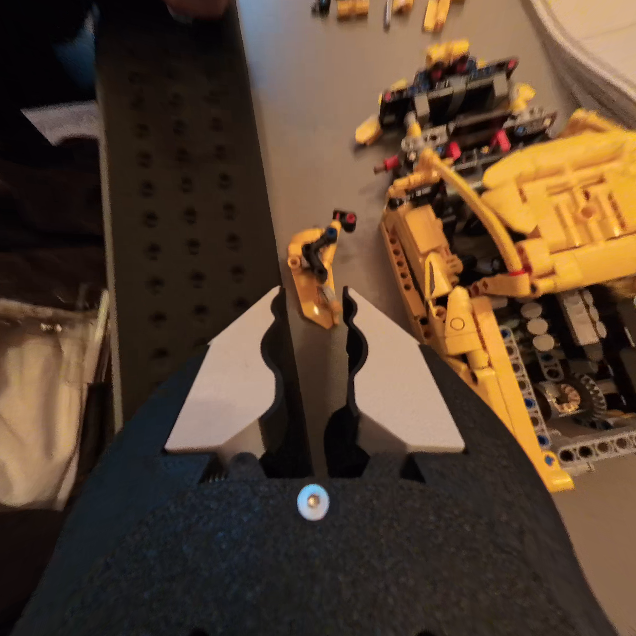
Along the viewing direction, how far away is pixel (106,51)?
188 mm
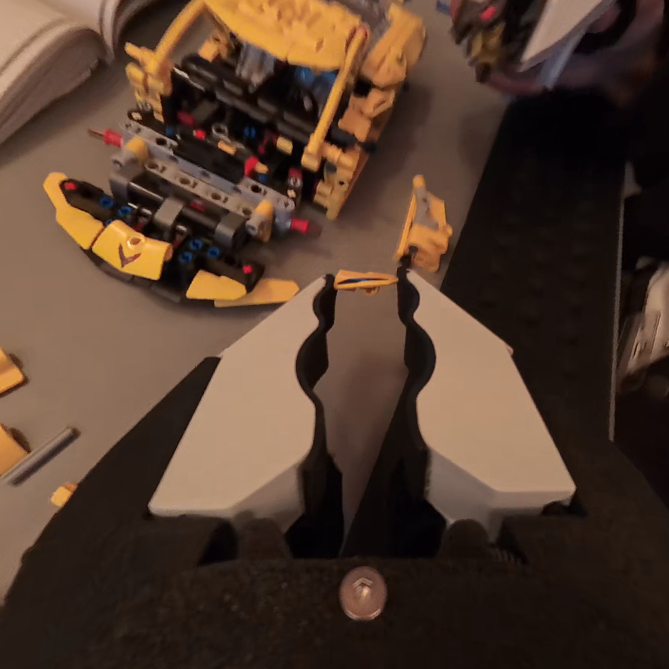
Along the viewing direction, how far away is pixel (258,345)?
100 mm
